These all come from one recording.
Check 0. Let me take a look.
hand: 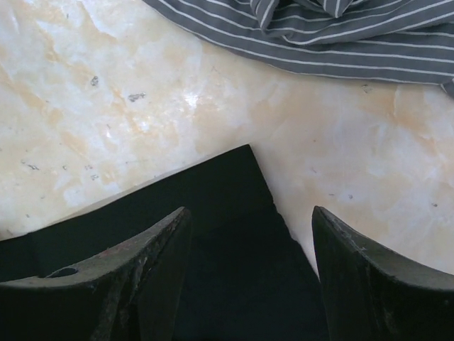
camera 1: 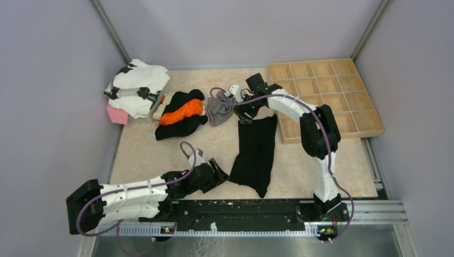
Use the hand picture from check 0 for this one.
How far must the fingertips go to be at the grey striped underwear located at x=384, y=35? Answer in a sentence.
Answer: That's about 11.4 cm.
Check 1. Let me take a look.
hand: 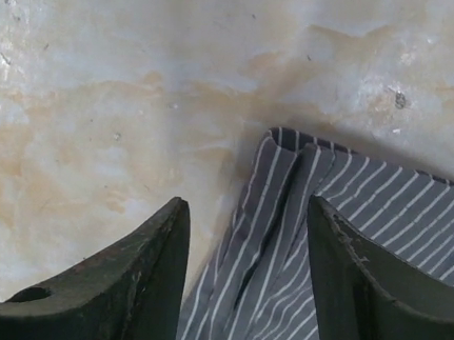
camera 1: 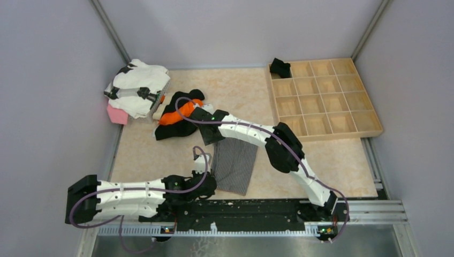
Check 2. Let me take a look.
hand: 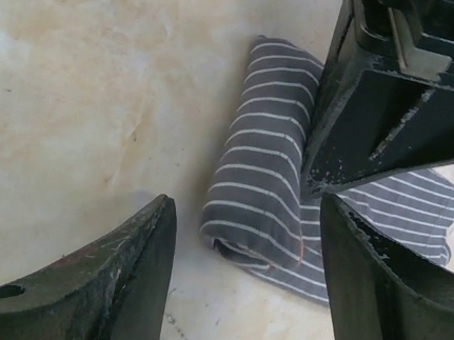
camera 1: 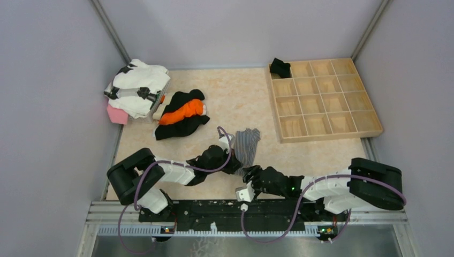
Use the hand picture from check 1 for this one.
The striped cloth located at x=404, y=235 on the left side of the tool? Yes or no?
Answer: No.
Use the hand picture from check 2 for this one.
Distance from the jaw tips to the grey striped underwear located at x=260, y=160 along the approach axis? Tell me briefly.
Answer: Approximately 1.2 cm.
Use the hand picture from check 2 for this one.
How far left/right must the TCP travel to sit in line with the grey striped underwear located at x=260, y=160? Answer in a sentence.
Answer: My estimate is 0.4 cm to the right.
